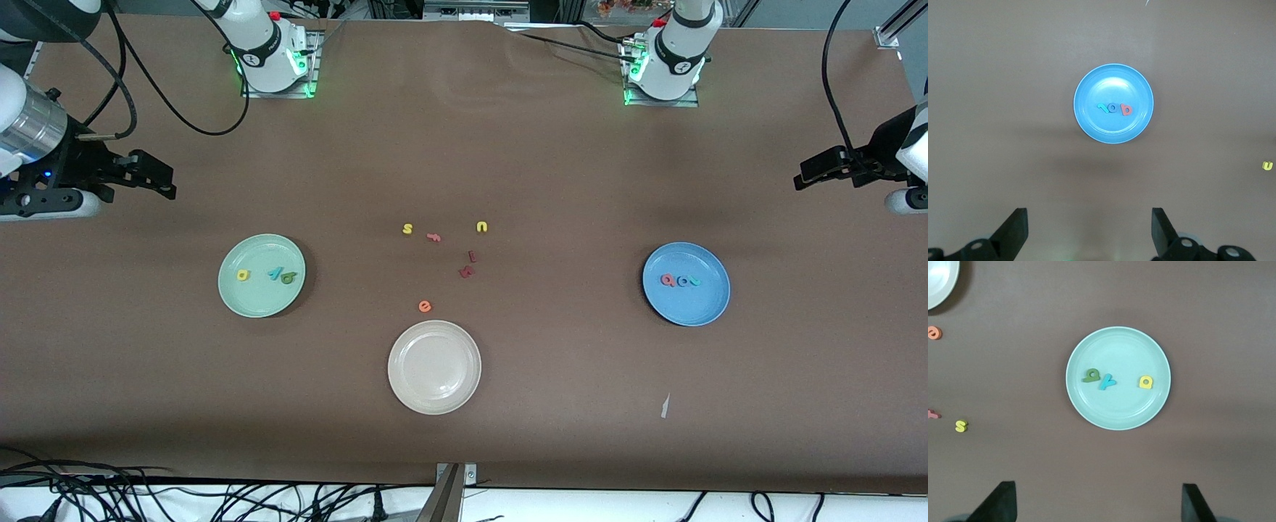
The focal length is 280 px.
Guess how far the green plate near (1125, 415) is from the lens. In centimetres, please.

It's about 56 cm away.

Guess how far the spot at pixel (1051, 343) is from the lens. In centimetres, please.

It's about 56 cm away.

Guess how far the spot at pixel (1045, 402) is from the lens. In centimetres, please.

It's about 58 cm away.

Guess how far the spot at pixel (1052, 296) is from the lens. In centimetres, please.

It's about 54 cm away.

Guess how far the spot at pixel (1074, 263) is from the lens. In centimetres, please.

It's about 52 cm away.

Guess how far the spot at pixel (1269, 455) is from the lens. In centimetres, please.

It's about 56 cm away.

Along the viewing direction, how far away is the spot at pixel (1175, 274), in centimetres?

Approximately 51 cm.

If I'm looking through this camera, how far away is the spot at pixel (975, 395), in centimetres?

59 cm from the camera.

